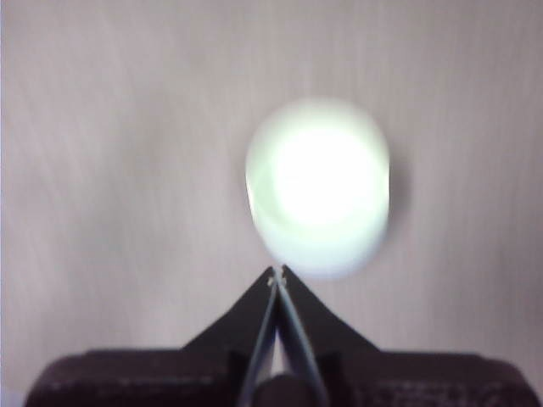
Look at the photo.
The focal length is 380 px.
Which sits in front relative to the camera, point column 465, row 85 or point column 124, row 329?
point column 124, row 329
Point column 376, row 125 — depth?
493 millimetres
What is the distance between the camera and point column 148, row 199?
495 millimetres
